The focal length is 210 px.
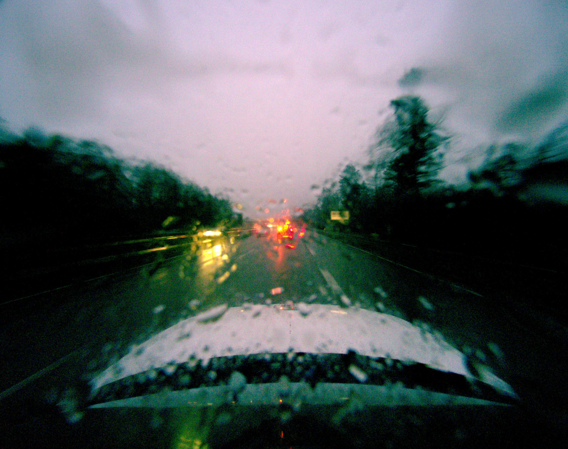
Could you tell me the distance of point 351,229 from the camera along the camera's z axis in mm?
42439

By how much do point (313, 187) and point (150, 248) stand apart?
35.5 metres

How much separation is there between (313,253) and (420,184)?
2595cm

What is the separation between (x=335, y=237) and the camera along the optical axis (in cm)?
4285

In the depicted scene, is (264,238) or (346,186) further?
(346,186)

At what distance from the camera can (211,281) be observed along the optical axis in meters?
5.98

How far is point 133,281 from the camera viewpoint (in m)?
6.12

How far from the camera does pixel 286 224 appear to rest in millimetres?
19359

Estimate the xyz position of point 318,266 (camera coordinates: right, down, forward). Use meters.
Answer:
(1.06, 1.51, 7.46)

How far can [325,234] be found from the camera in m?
43.3

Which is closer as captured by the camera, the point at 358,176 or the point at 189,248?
the point at 189,248

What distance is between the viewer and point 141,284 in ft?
18.0

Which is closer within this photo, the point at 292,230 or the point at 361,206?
the point at 292,230

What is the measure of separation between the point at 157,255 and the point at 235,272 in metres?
6.29

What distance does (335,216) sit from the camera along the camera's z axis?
42.9m

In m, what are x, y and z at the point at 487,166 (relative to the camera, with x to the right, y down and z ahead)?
(12.81, -3.60, 13.67)

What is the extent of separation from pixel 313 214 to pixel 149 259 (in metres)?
35.6

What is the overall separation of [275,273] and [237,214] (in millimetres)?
23512

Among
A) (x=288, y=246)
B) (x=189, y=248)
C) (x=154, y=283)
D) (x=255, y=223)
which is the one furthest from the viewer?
(x=255, y=223)

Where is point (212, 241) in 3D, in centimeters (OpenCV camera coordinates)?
(-699, 170, 1957)

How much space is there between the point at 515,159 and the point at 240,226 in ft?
87.2

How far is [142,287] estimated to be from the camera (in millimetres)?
5574

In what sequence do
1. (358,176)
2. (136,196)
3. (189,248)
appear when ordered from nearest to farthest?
(189,248)
(136,196)
(358,176)
